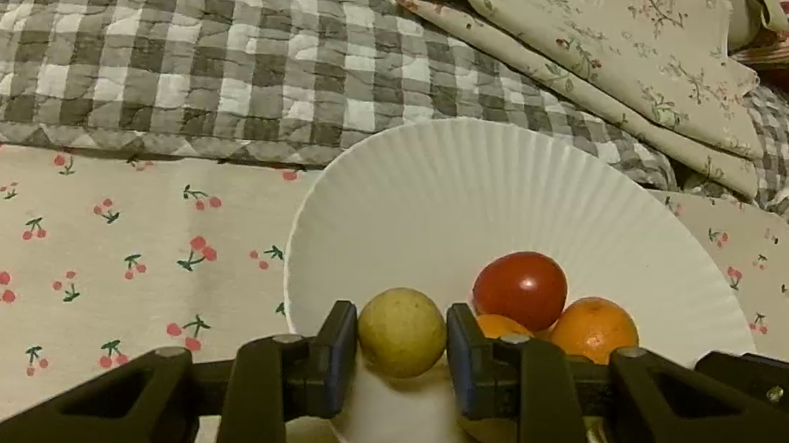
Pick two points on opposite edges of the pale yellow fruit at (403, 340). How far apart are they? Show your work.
Physical size ~ 2.6 cm
Edge pixels: (391, 289), (412, 377)
Size in the image = sqrt((412 - 391)**2 + (377 - 289)**2) = 90 px
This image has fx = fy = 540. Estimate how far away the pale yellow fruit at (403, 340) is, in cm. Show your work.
Distance from the camera = focal length * physical size / size in the image = 540 * 2.6 / 90 = 15.6 cm
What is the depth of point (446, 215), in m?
0.243
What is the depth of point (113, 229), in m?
0.203
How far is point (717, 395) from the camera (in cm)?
7.3
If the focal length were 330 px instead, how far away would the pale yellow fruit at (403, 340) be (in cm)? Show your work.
Distance from the camera = focal length * physical size / size in the image = 330 * 2.6 / 90 = 9.5 cm
